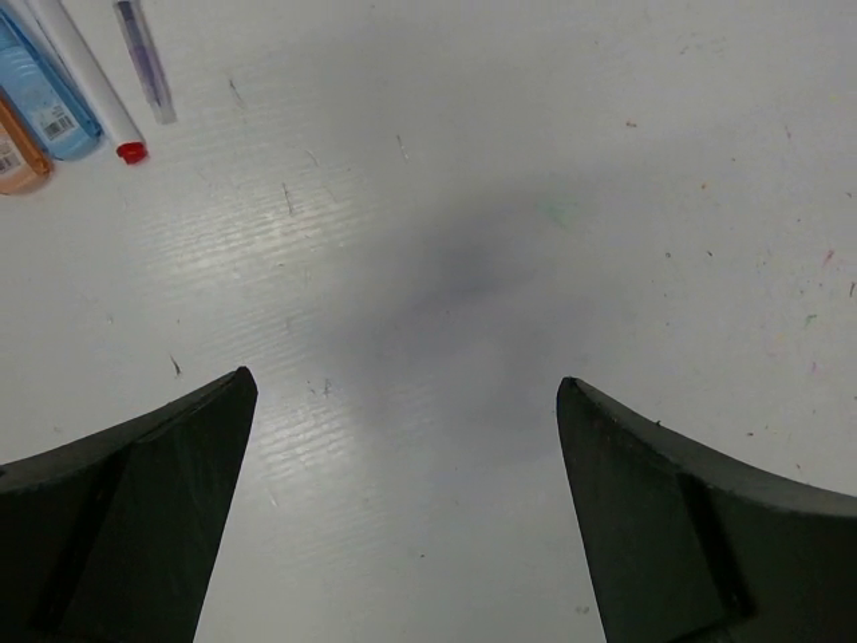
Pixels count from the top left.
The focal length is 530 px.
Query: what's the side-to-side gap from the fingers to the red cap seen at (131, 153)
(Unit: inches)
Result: 6 left
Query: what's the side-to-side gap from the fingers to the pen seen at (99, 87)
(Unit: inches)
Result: 6 left
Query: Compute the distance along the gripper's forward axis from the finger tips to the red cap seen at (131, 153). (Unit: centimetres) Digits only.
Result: 14
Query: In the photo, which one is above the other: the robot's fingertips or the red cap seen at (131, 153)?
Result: the red cap seen at (131, 153)
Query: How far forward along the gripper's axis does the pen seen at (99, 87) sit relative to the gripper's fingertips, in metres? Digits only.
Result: 0.16
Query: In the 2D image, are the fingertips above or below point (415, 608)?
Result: above
